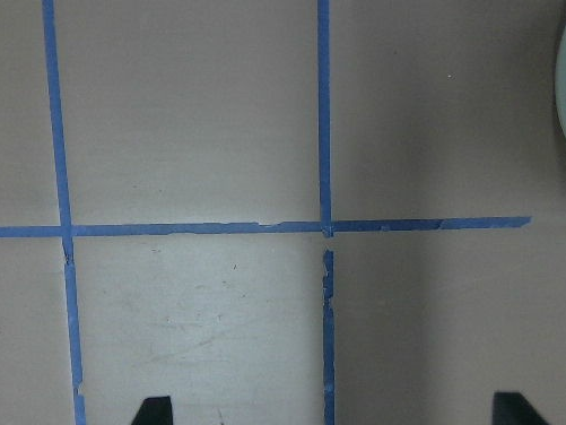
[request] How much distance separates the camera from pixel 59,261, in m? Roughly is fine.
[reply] 0.49 meters
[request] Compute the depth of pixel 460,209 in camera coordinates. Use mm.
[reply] 476 millimeters
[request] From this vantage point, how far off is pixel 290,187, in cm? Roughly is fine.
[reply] 48 centimeters
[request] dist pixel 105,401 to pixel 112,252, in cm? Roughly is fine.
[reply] 15 centimeters
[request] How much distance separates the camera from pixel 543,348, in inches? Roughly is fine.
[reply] 19 inches
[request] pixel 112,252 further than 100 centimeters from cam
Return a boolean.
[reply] False
